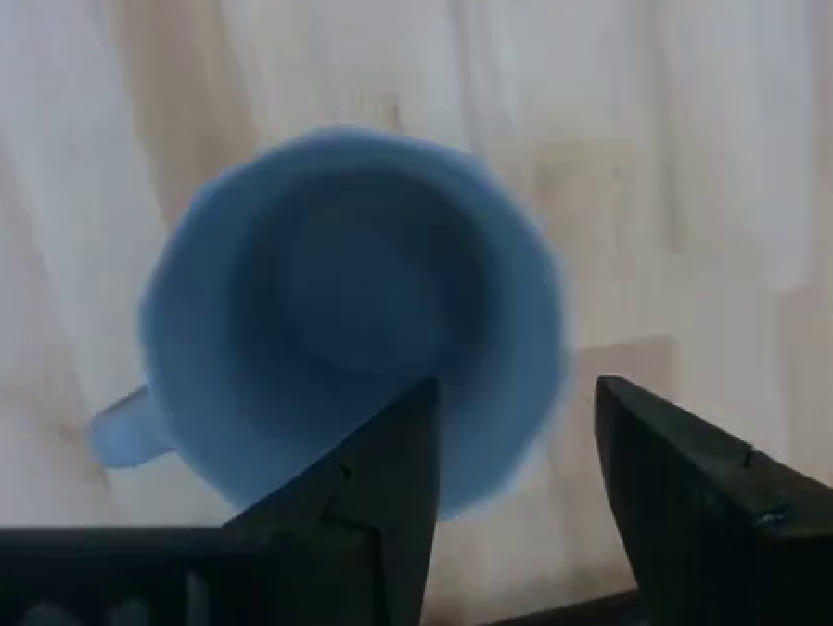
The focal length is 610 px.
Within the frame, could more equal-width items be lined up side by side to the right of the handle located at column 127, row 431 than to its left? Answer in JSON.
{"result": "yes"}
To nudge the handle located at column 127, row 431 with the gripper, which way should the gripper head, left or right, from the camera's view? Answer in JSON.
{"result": "left"}
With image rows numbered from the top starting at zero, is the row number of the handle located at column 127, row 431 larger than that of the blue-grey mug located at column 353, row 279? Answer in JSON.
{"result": "yes"}
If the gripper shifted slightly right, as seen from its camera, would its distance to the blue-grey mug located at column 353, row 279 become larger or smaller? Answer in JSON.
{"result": "larger"}
